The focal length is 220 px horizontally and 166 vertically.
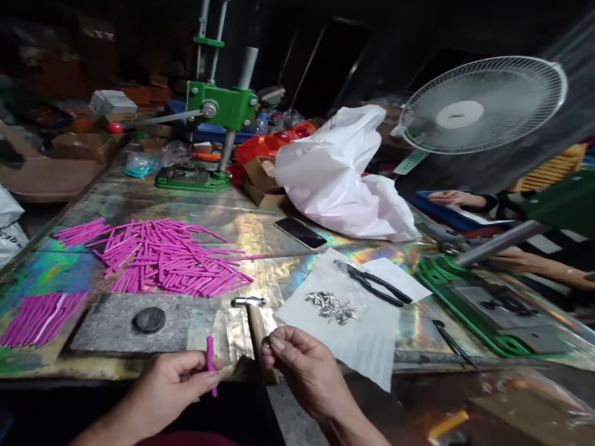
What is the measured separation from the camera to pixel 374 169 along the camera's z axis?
252.4 centimetres

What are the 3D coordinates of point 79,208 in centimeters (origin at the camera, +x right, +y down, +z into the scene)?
(-58.6, -5.1, 44.1)

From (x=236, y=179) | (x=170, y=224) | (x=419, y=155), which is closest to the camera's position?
(x=170, y=224)

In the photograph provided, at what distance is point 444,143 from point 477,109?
0.732ft

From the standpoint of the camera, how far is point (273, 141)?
750 mm

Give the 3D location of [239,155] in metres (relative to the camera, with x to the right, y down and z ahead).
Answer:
(-0.195, -0.309, 0.726)

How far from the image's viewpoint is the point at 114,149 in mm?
954

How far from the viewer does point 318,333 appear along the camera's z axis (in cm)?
44.4

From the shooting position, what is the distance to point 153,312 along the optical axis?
0.273 m

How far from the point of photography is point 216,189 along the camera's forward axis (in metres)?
0.739

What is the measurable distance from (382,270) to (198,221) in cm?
50.0

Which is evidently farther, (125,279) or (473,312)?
(473,312)

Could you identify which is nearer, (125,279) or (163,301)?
(163,301)

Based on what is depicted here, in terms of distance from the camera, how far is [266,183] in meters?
0.713

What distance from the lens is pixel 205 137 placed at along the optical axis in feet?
3.003

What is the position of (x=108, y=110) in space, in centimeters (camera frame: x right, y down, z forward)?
(-104.5, -86.4, 93.2)

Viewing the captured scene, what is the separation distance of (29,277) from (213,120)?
660 millimetres

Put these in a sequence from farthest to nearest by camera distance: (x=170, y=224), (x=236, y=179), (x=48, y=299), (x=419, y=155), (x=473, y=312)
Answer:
(x=419, y=155), (x=236, y=179), (x=473, y=312), (x=170, y=224), (x=48, y=299)

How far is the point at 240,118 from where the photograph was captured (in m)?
0.583

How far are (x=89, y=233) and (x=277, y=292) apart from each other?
1.549 ft

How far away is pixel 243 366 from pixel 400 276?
469mm

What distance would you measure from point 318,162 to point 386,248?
0.397m

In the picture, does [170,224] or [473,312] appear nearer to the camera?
[170,224]
